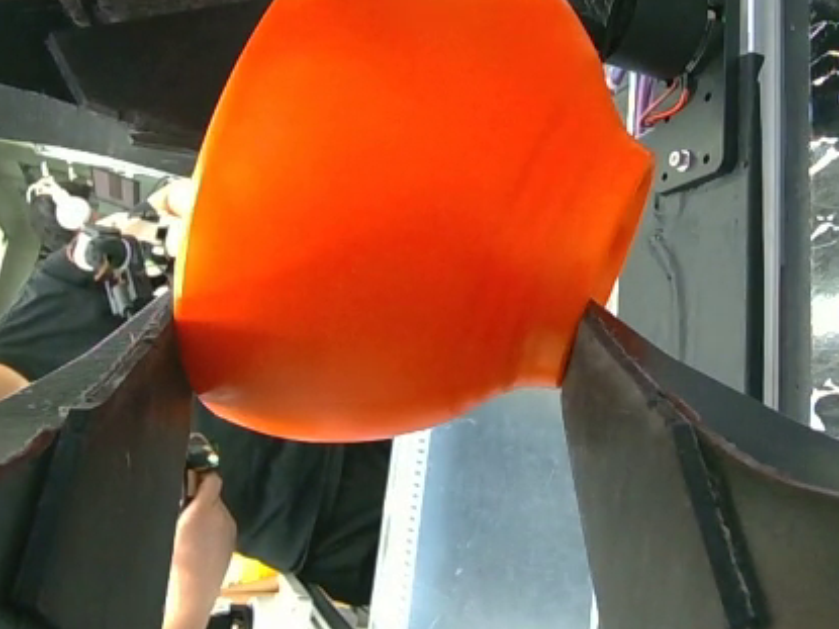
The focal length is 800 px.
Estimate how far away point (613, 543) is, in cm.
10.7
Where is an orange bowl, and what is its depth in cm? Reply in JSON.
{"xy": [421, 172], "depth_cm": 11.5}
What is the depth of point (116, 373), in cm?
10.0
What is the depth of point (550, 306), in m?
0.128
